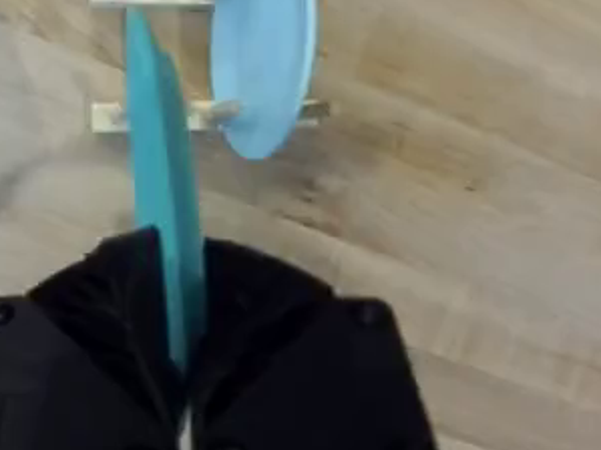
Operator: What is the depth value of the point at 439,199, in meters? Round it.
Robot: about 0.47 m
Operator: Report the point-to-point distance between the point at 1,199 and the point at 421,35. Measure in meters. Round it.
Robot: about 0.26 m
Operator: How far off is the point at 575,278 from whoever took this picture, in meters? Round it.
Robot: about 0.50 m
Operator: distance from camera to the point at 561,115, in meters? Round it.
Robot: about 0.49 m
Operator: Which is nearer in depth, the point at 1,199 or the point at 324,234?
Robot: the point at 1,199
